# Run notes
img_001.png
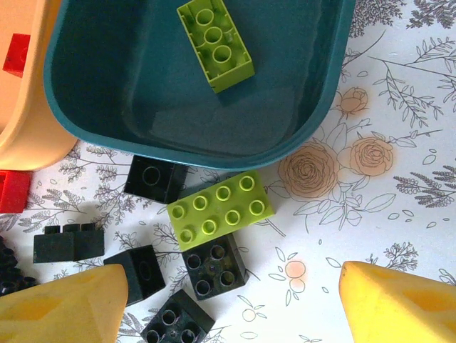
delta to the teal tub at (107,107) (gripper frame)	left: 3.5 in; up: 1.1 in; forward: 5.2 in
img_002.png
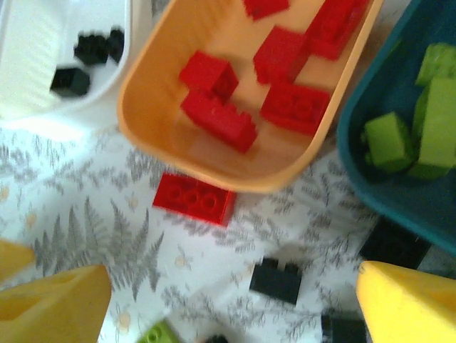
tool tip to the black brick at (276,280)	3.9 in
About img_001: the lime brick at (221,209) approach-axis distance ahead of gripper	3.1 in
